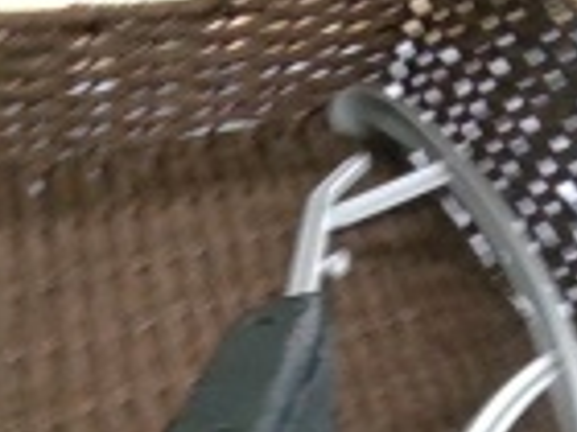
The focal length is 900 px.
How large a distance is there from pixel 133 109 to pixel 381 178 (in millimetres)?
100

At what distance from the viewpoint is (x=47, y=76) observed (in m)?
0.324

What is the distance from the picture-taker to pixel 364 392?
30.1 centimetres

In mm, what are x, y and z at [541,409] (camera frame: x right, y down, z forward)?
(91, 69, 307)

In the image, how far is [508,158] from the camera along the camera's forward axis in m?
0.325

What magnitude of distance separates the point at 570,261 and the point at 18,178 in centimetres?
19.9

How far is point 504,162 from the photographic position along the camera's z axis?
329 mm

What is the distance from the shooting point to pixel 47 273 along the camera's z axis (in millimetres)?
316

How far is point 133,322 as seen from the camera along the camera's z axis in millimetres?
307

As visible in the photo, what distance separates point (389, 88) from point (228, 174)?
0.256 ft

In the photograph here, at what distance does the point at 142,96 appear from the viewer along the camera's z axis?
345 mm

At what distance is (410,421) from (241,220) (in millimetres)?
103

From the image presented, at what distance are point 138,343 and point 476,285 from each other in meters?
0.129

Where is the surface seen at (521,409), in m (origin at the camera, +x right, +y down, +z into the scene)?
(0.080, 0.067, 0.296)

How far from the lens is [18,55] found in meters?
0.315

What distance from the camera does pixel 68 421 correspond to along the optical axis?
27.8cm

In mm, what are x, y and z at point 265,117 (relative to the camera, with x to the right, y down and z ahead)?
(-7, -39, 377)

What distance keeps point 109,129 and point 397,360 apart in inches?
5.35
